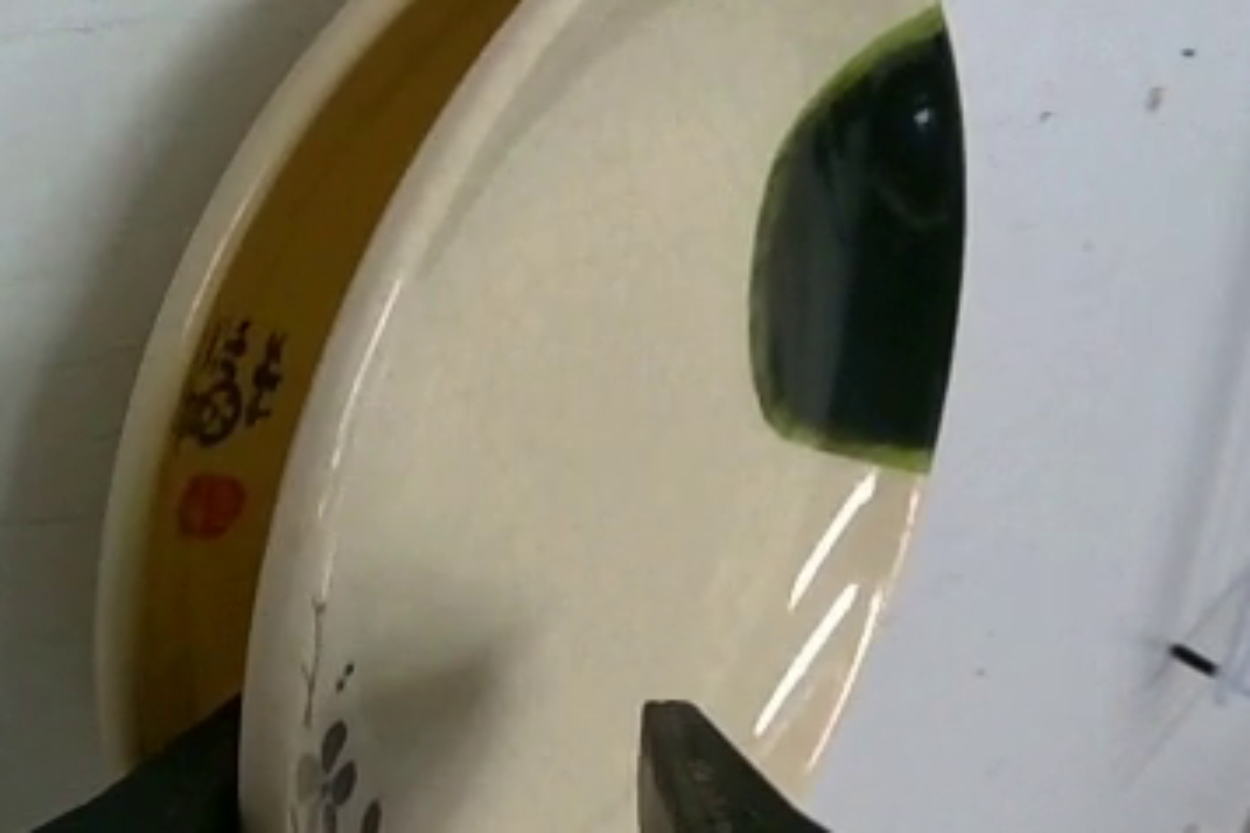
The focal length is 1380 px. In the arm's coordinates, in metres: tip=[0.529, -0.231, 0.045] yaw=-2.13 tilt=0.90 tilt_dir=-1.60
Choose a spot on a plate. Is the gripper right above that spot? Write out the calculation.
Plate: pixel (561, 509)
Going straight down, the gripper lands at: (395, 693)
Gap right in the image ≈ 0.032 m
Gap up in the image ≈ 0.011 m
Image right, in the arm's axes = (cos(yaw), sin(yaw)) = (cos(-2.13), sin(-2.13)) = (-0.531, -0.848)
Image up, in the arm's axes = (-sin(yaw), cos(yaw)) = (0.848, -0.531)
Move = gap right * image right + gap up * image up = 0.032 * (-0.531, -0.848) + 0.011 * (0.848, -0.531) = (-0.008, -0.033) m
New position = tip + move = (0.529, -0.231) + (-0.008, -0.033) = (0.521, -0.264) m
Length of the move = sqrt((-0.008)^2 + (-0.033)^2) = 0.034 m
Lined up (within 0.02 m)? 0.034 >= 0.02, so no
